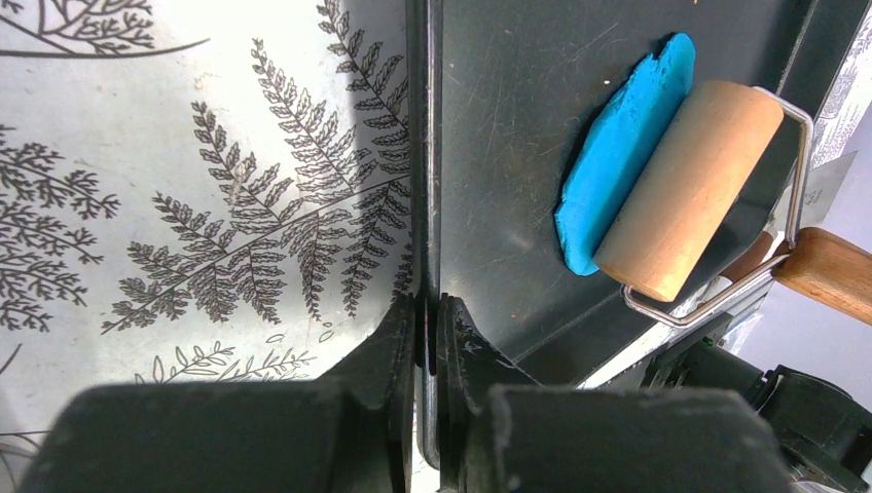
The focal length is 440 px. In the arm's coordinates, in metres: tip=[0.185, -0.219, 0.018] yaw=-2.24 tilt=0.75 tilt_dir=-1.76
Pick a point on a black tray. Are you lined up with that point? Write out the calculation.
Black tray: at (531, 55)
Going straight down, the gripper lands at: (414, 293)
Offset right in the picture ≈ 0.048 m
Offset up in the picture ≈ 0.073 m
Picture right, in the arm's axes = (cos(yaw), sin(yaw)) = (cos(-2.24), sin(-2.24)) = (-0.620, -0.784)
Picture up, in the arm's axes = (-sin(yaw), cos(yaw)) = (0.784, -0.620)
Move = offset right · picture right + offset up · picture up = 0.048 · (-0.620, -0.784) + 0.073 · (0.784, -0.620) = (0.027, -0.083) m
Target = tip + move = (0.185, -0.219) + (0.027, -0.083) = (0.212, -0.302) m
Distance to move = √(0.027² + (-0.083)²) = 0.087 m
Lined up (within 0.02 m)? 0.087 ≥ 0.02, so no
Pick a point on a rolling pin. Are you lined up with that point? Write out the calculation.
Rolling pin: at (728, 118)
Going straight down, the gripper lands at: (414, 293)
Offset right in the picture ≈ 0.138 m
Offset up in the picture ≈ 0.046 m
Picture right, in the arm's axes = (cos(yaw), sin(yaw)) = (cos(-2.24), sin(-2.24)) = (-0.620, -0.784)
Picture up, in the arm's axes = (-sin(yaw), cos(yaw)) = (0.784, -0.620)
Move = offset right · picture right + offset up · picture up = 0.138 · (-0.620, -0.784) + 0.046 · (0.784, -0.620) = (-0.049, -0.137) m
Target = tip + move = (0.185, -0.219) + (-0.049, -0.137) = (0.136, -0.356) m
Distance to move = √((-0.049)² + (-0.137)²) = 0.145 m
Lined up (within 0.02 m)? 0.145 ≥ 0.02, so no
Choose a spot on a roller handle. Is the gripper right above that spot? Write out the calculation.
Roller handle: at (825, 271)
Going straight down, the gripper lands at: (414, 293)
Offset right in the picture ≈ 0.160 m
Offset up in the picture ≈ -0.014 m (measured in the arm's xy plane; from this camera angle, the point appears above the landing spot)
Picture right, in the arm's axes = (cos(yaw), sin(yaw)) = (cos(-2.24), sin(-2.24)) = (-0.620, -0.784)
Picture up, in the arm's axes = (-sin(yaw), cos(yaw)) = (0.784, -0.620)
Move = offset right · picture right + offset up · picture up = 0.160 · (-0.620, -0.784) + (-0.014) · (0.784, -0.620) = (-0.110, -0.117) m
Target = tip + move = (0.185, -0.219) + (-0.110, -0.117) = (0.075, -0.336) m
Distance to move = √((-0.110)² + (-0.117)²) = 0.161 m
Lined up (within 0.02 m)? 0.161 ≥ 0.02, so no
